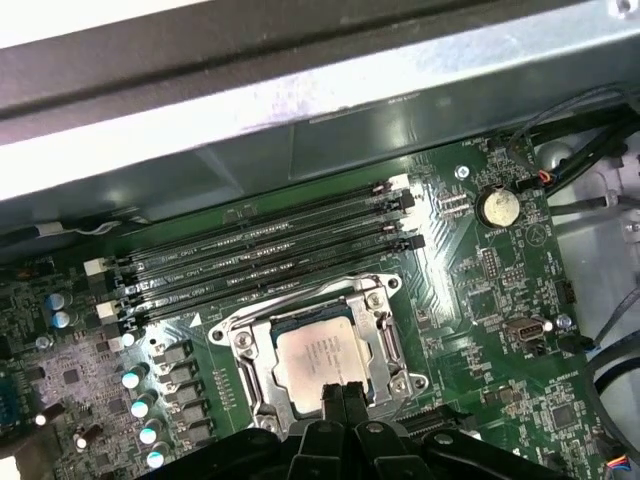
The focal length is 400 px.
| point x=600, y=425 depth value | 22.4 cm |
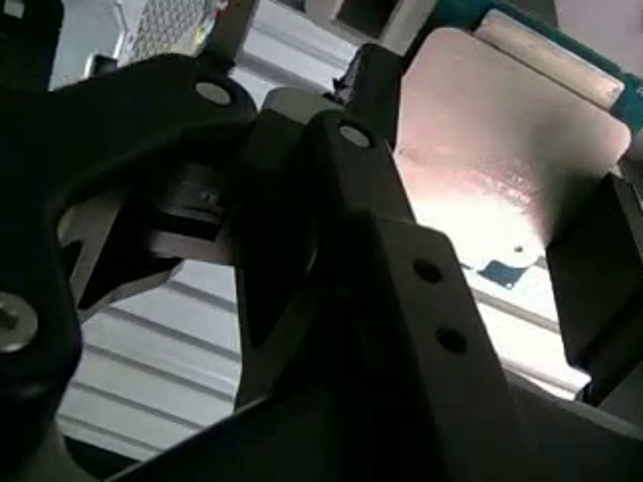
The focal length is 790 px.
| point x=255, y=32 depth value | 37.9 cm |
